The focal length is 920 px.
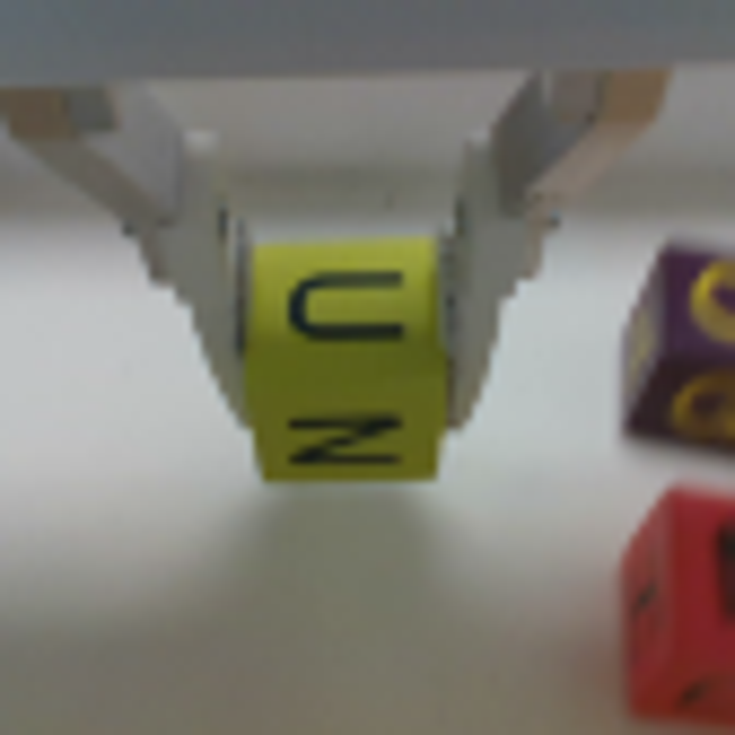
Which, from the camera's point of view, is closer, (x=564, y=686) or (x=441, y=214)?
(x=564, y=686)

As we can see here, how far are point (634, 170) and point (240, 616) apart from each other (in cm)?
19.0

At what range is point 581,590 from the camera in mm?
222

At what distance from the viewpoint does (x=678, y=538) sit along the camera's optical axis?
0.193 metres

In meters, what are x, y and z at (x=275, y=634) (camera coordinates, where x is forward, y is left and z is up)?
(0.210, 0.023, -0.060)

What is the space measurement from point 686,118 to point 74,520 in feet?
0.700

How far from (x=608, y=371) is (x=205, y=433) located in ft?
0.371

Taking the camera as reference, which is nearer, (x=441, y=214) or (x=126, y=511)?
(x=126, y=511)

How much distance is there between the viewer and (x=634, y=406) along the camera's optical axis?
0.238 m

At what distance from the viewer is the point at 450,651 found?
0.690 ft

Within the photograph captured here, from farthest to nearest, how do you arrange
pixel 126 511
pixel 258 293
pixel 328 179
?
pixel 328 179
pixel 126 511
pixel 258 293

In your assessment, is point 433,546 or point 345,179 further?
point 345,179

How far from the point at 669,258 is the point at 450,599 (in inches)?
4.02

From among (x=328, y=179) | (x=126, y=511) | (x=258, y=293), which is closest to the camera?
(x=258, y=293)

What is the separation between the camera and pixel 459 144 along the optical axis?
0.285m

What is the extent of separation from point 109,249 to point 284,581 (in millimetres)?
117

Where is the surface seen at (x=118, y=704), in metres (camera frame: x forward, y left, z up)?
(0.197, 0.055, -0.071)

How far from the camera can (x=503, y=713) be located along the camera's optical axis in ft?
0.665

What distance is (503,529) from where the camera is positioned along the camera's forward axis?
229mm

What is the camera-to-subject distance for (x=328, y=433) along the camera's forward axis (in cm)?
19.2

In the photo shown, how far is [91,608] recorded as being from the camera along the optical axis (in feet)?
0.686

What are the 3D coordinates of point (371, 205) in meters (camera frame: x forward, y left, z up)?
(0.291, 0.001, 0.052)

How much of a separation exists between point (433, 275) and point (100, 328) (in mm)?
119
